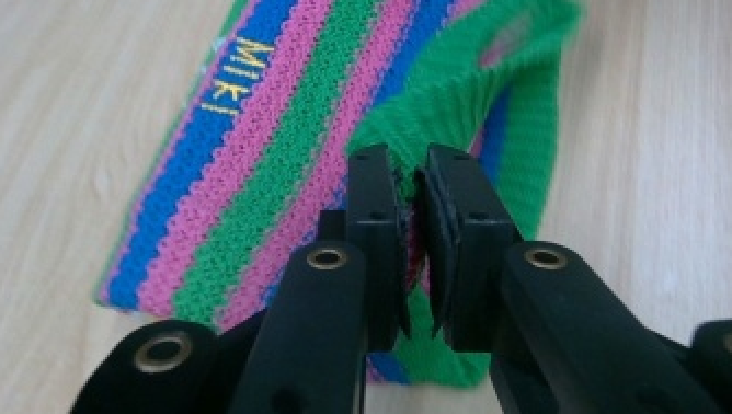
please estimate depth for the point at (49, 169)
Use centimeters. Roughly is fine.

21 cm

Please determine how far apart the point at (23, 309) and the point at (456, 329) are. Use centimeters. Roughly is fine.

18 cm

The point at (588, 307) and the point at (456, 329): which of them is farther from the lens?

the point at (456, 329)

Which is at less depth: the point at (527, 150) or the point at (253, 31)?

the point at (527, 150)

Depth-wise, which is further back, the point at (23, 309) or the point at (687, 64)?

the point at (23, 309)

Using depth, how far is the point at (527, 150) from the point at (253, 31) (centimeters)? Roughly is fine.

11 cm

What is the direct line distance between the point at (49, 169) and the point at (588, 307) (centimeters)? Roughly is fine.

23 cm

